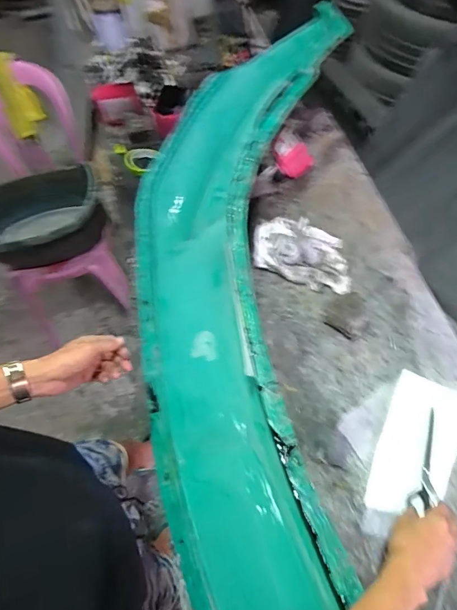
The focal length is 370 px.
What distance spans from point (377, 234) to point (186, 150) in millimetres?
517

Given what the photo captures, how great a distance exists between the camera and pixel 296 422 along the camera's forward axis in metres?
0.675

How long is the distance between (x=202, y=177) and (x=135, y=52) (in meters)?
0.755

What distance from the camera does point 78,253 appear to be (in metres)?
1.374

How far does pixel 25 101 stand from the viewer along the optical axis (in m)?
1.262

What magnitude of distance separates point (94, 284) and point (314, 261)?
4.744 feet

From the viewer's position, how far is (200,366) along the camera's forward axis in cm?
72.2

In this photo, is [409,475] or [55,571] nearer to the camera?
[55,571]

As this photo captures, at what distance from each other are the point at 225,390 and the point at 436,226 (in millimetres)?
1163

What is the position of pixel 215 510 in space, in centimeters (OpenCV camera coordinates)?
(-1.8, 34.1, 59.8)

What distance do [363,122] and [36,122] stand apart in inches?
62.00

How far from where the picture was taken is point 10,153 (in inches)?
53.44

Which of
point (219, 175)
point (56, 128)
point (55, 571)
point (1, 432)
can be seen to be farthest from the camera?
point (56, 128)

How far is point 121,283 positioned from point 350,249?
830 millimetres

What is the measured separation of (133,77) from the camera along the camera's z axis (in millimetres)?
1317

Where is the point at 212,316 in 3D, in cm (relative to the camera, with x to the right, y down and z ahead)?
(-2.6, 2.6, 76.5)

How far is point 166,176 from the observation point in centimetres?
92.7

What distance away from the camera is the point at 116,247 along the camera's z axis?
1373mm

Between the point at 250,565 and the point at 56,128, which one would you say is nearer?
the point at 250,565

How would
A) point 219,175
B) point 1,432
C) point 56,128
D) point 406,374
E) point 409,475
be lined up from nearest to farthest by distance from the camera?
point 1,432 → point 409,475 → point 406,374 → point 219,175 → point 56,128

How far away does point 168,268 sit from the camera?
2.753ft

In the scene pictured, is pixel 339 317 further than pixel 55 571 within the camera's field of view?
Yes

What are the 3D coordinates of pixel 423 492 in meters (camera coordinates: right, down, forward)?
(0.335, 0.321, 0.582)
